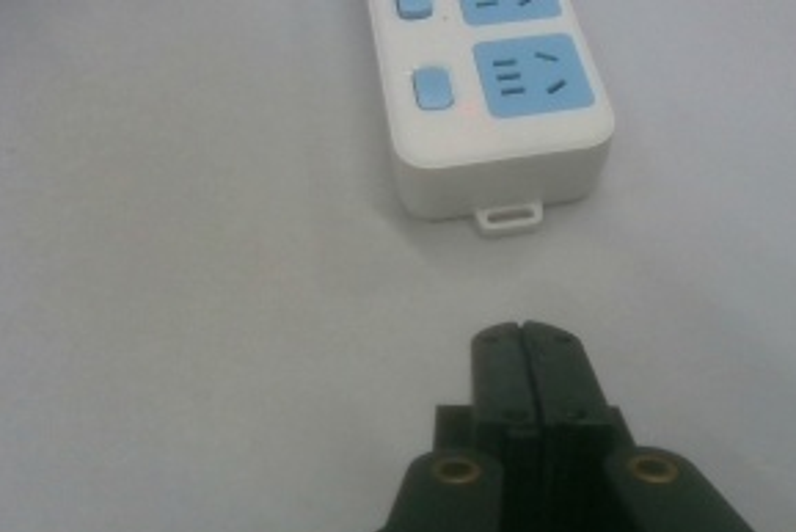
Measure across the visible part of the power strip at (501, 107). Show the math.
Actual size ≈ 6.9 cm
Opposite edges: (390, 124), (605, 93)
Size in pixels = sqrt((605 - 390)^2 + (124 - 93)^2) = 217 px
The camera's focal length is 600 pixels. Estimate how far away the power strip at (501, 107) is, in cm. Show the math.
Depth = focal length * actual size / size in pixels = 600 * 6.9 / 217 = 19.1 cm
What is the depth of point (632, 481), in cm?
7.1
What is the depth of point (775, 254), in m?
0.200
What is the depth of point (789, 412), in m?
0.177
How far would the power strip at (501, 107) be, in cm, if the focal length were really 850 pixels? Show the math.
Depth = focal length * actual size / size in pixels = 850 * 6.9 / 217 = 27.0 cm
